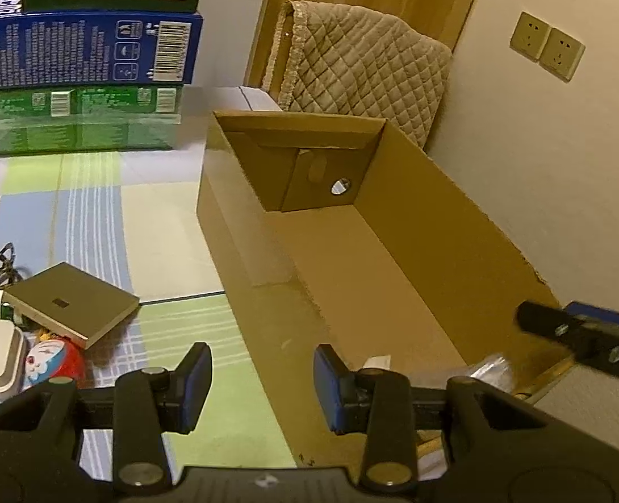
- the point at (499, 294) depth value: 14 in.
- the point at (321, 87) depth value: 29 in.
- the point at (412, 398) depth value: 4 in.
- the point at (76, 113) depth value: 17 in.
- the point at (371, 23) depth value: 28 in.
